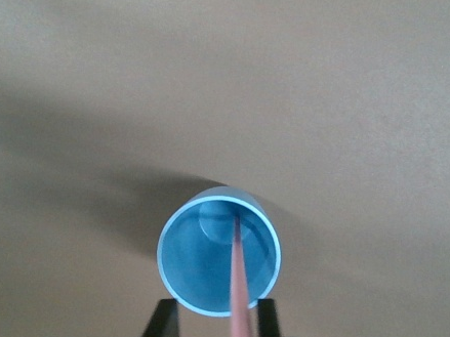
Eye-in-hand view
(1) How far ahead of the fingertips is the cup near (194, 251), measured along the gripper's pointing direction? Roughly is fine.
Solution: 15cm
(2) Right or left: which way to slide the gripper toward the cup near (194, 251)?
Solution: left
